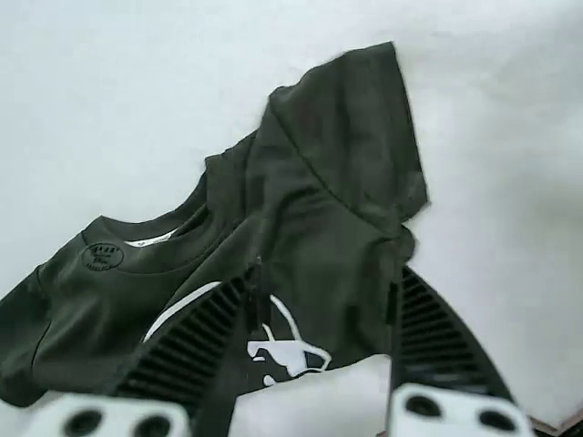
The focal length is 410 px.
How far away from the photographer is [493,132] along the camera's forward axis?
0.859 ft

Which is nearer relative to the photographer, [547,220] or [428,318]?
[428,318]

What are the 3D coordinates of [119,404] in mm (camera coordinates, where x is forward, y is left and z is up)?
(74, 31, -33)

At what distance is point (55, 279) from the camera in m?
0.322

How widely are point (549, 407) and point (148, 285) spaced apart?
27.2cm

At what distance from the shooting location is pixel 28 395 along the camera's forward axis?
0.317 meters

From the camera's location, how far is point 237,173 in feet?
0.969

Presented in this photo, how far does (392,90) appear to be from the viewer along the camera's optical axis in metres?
0.273

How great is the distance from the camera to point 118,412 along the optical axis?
0.072 meters

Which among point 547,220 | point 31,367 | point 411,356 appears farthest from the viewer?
point 31,367

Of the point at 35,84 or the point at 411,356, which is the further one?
the point at 35,84

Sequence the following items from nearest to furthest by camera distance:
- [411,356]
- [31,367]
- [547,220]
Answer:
[411,356] → [547,220] → [31,367]

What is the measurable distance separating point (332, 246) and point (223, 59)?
0.160 meters

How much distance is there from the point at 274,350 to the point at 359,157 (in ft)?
0.469

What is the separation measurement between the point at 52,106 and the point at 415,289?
0.339 meters

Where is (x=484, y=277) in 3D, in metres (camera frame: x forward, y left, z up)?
(0.262, -0.123, -0.037)

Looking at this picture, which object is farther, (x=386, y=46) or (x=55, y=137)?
(x=55, y=137)

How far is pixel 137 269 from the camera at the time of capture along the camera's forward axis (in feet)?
0.974

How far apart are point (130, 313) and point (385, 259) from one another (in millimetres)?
183

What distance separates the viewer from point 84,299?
11.91 inches

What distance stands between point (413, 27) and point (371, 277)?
167 millimetres

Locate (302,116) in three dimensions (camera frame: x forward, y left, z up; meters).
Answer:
(0.280, -0.008, 0.070)

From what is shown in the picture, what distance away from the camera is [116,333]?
0.296 metres
